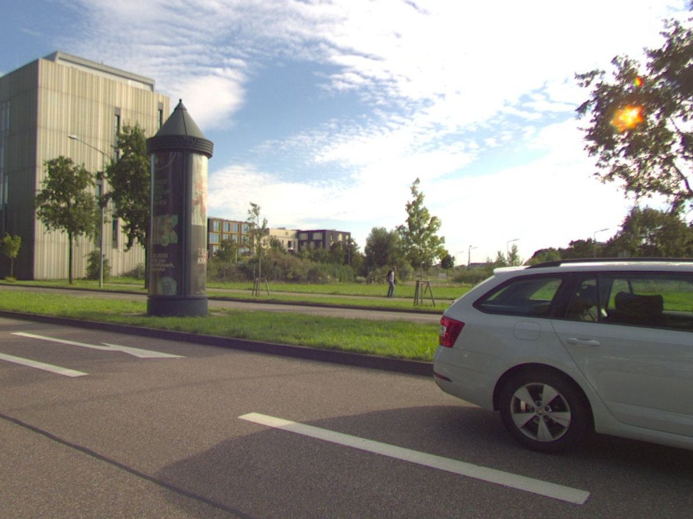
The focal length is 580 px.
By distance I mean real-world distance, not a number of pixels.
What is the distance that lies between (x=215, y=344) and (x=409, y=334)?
11.1 ft

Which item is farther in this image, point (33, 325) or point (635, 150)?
point (635, 150)

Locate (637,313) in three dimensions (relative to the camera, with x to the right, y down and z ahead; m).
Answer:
(2.27, 0.41, 4.94)

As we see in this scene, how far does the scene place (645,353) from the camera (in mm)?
4276

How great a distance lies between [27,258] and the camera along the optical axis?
58.9 metres

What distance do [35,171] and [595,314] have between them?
2565 inches

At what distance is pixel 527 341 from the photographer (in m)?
4.74

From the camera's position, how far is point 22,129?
60403mm

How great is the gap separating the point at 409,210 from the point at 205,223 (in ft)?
41.4

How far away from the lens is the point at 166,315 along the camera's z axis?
530 inches

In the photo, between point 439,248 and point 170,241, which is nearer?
point 170,241

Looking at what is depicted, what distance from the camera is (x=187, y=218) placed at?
13654mm

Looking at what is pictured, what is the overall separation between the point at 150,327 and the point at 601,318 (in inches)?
350

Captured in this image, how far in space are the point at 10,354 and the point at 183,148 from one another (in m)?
6.54

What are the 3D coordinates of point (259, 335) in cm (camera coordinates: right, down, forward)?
(-151, 128, 985)

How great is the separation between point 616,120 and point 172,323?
57.0 feet

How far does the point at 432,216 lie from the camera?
24.9 meters

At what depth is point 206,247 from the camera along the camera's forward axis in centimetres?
1428

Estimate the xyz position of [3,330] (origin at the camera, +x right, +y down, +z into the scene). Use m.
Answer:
(-7.65, 1.55, 12.06)

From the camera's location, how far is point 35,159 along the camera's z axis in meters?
58.5

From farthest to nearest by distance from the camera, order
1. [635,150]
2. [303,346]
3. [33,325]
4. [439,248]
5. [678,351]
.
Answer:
[439,248], [635,150], [33,325], [303,346], [678,351]

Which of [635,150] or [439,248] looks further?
[439,248]

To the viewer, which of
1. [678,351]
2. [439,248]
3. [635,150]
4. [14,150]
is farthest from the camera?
[14,150]
